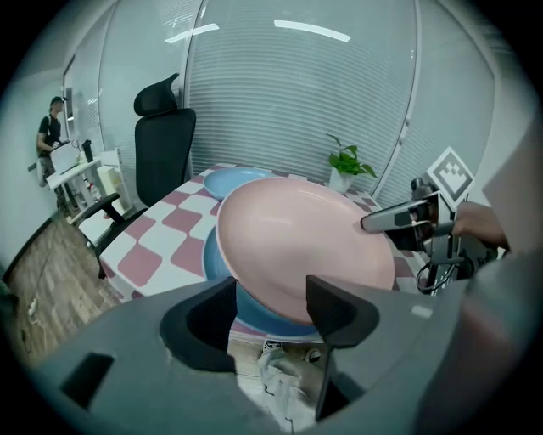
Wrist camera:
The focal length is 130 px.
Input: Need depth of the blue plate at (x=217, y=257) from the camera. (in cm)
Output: I'd estimate 17.1 cm.
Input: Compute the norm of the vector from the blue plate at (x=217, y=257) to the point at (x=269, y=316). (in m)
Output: Estimated: 0.105 m.
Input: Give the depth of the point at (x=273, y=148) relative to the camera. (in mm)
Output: It's 576 mm away.
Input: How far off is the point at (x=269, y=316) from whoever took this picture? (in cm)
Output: Roughly 11.8 cm.
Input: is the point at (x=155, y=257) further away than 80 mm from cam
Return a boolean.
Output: True
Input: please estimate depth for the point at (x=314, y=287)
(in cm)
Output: It's about 7.8 cm away.
